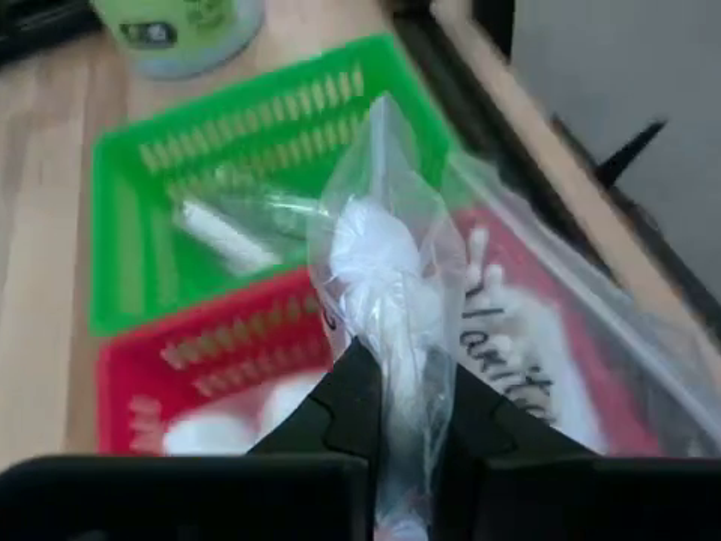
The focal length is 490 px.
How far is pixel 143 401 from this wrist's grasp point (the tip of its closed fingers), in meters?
0.110

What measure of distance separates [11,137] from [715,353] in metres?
0.439

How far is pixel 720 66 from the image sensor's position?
1318 mm

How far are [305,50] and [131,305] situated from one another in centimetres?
22.0

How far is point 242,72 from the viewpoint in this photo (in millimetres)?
332

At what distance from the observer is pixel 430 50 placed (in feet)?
0.921

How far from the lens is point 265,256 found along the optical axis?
23.8 cm

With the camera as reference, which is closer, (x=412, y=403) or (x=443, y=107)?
(x=412, y=403)

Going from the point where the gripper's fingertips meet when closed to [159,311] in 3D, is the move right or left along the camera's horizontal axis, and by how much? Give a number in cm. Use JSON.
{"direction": "left", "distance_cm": 8.0}

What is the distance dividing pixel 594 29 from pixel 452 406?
173.1 centimetres

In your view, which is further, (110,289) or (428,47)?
(428,47)

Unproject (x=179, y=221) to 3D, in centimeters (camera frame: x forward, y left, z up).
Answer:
(25.1, 9.4, 2.5)

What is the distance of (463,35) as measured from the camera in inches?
11.82

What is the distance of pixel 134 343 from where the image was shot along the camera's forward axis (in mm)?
171

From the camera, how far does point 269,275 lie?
173 millimetres

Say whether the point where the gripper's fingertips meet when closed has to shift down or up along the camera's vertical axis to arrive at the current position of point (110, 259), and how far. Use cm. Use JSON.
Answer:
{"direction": "up", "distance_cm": 2.3}

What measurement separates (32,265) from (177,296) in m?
0.116

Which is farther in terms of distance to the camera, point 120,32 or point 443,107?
point 120,32

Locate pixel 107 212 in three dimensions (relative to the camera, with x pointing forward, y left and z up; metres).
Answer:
(0.211, 0.112, 0.026)

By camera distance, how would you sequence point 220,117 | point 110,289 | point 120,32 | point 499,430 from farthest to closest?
point 120,32, point 220,117, point 110,289, point 499,430

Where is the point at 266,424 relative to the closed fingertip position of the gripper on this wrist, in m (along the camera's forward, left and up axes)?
(0.044, 0.037, -0.030)

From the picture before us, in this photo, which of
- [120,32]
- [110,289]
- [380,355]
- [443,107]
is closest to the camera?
[380,355]

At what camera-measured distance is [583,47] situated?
4.750 ft

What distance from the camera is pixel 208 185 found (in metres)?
0.258

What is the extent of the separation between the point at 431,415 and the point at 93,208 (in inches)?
7.48

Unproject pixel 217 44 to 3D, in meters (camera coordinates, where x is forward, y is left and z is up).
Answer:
(0.328, 0.098, 0.154)

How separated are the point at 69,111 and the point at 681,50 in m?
1.583
